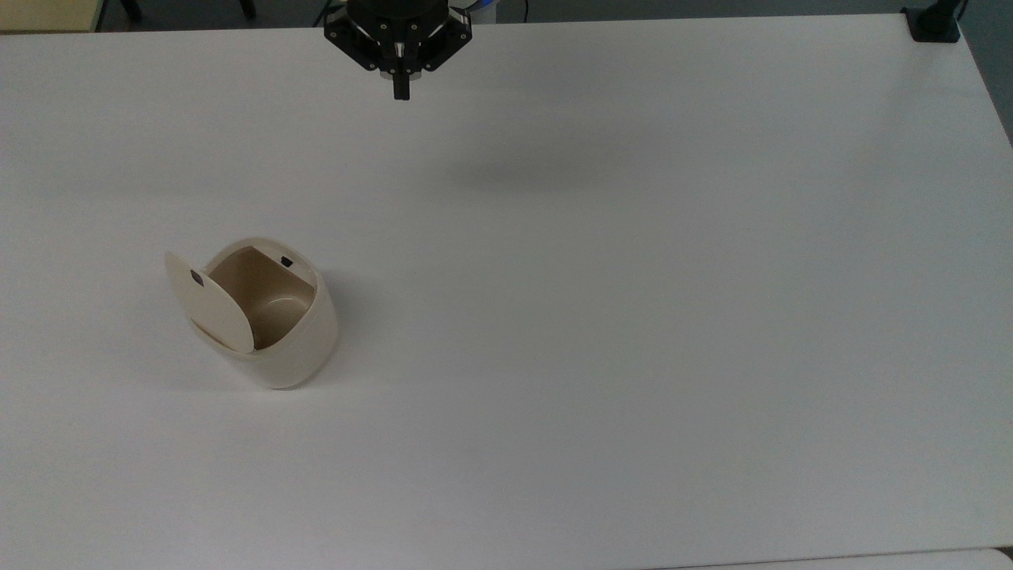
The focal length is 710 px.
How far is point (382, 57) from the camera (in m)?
0.62
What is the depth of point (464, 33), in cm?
61.0
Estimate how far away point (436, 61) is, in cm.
63.7
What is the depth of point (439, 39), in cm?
62.8
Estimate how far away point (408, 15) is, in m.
0.56
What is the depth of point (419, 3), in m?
0.55
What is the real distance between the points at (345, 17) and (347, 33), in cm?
1.3
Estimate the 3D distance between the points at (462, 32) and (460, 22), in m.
0.009
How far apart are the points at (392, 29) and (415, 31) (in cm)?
2.2
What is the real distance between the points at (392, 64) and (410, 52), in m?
0.03
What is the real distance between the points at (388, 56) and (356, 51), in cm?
2.8
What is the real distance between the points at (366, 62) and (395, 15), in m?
0.09
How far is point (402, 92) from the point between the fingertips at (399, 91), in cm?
1.7
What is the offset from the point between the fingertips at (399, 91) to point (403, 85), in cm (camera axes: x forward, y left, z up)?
-2.4, -0.7, -0.1
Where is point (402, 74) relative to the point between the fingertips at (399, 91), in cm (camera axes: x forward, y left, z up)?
-3.6, -0.8, 0.6
